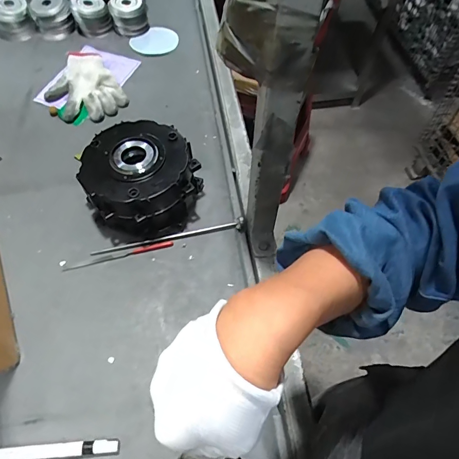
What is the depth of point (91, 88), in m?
0.79
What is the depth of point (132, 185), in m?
0.57
